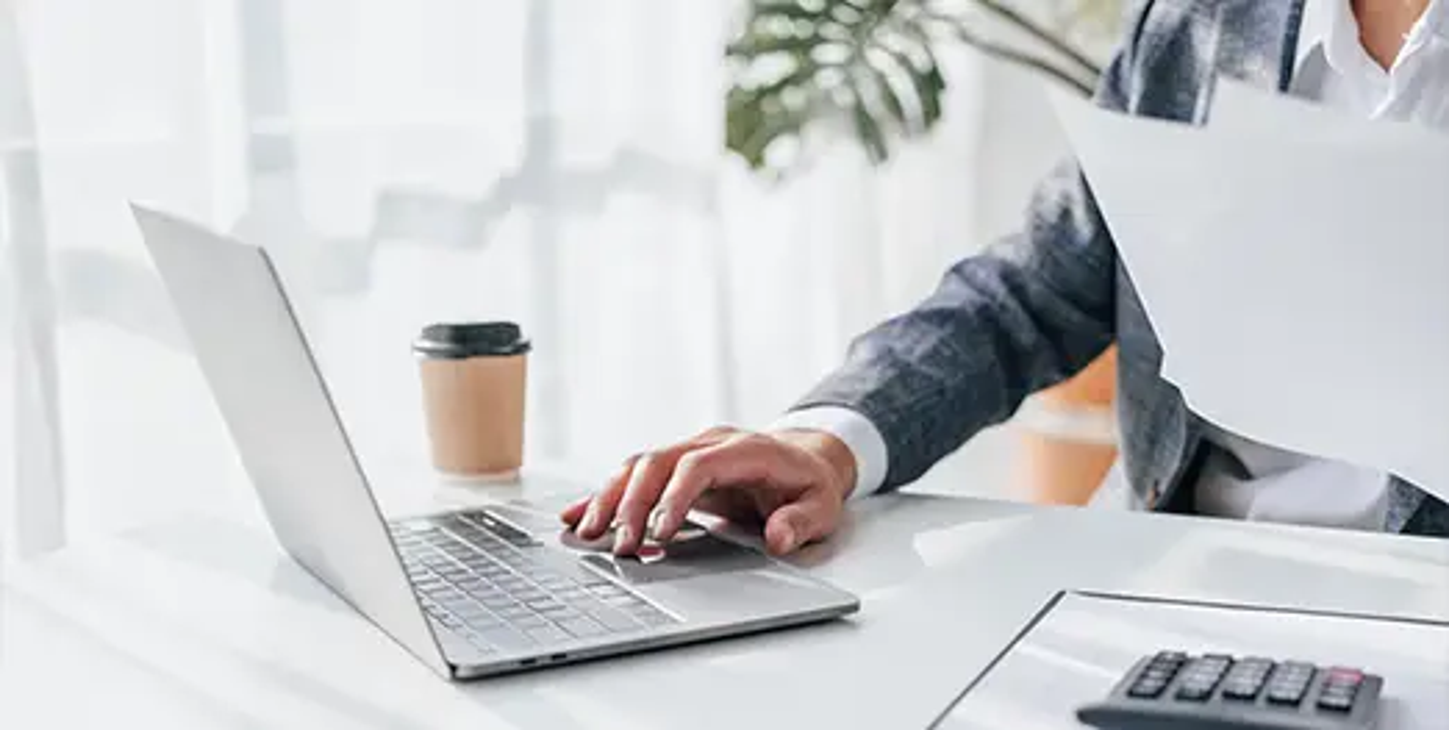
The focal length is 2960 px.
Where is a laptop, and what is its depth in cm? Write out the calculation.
Location: (445, 556)
Edges: (134, 212), (834, 617)
Size in pixels = sqrt((834 - 134)^2 + (617 - 212)^2) = 809 px
Physical size: about 45.2 cm
Depth = focal length * physical size / size in pixels = 2960 * 45.2 / 809 = 165.4 cm
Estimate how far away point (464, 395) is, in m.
1.985
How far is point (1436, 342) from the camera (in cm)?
142.5
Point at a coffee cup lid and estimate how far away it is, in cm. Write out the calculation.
Location: (470, 340)
Edges: (414, 342), (526, 340)
Size in pixels = sqrt((526 - 414)^2 + (342 - 340)^2) = 112 px
Physical size: about 7.5 cm
Depth = focal length * physical size / size in pixels = 2960 * 7.5 / 112 = 198.2 cm
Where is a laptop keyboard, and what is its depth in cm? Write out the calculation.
Location: (509, 589)
Edges: (398, 550), (673, 623)
Size in pixels = sqrt((673 - 398)^2 + (623 - 550)^2) = 285 px
Physical size: about 16.1 cm
Depth = focal length * physical size / size in pixels = 2960 * 16.1 / 285 = 167.2 cm
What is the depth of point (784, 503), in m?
1.854
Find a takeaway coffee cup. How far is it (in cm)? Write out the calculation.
Location: (476, 395)
Edges: (467, 323), (481, 476)
Size in pixels = sqrt((481 - 467)^2 + (476 - 323)^2) = 154 px
Physical size: about 10.3 cm
Depth = focal length * physical size / size in pixels = 2960 * 10.3 / 154 = 198.0 cm
